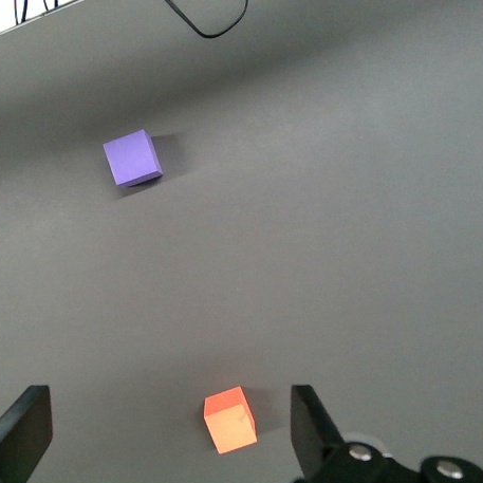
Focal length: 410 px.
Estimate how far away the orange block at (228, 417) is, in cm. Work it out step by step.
Actual size ≈ 8.3 cm
Edge pixels: (220, 393), (239, 448)
Size in the image = sqrt((239 - 220)^2 + (448 - 393)^2) = 58 px
Distance = focal length * actual size / size in the image = 410 * 8.3 / 58 = 58.7 cm
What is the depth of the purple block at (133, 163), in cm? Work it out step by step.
Actual size ≈ 6.8 cm
Edge pixels: (125, 135), (140, 183)
Size in the image = sqrt((140 - 125)^2 + (183 - 135)^2) = 50 px
Distance = focal length * actual size / size in the image = 410 * 6.8 / 50 = 55.8 cm
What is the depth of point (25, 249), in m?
0.653
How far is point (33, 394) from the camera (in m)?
0.141
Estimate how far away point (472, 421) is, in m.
0.630
